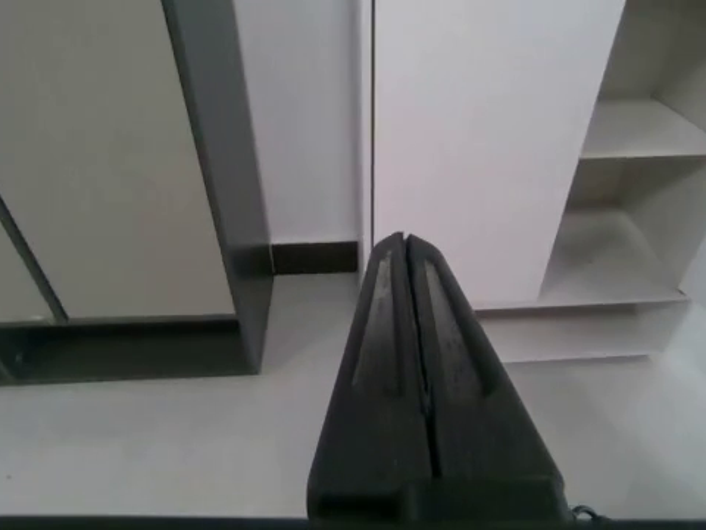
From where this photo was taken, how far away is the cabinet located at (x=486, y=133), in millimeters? 511 mm
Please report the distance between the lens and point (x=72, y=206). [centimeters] 55.8 cm
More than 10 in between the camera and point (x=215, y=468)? Yes
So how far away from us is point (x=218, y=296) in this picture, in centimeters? 64.4 cm
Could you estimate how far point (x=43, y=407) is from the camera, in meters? 0.714 m
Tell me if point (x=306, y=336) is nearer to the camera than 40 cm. No
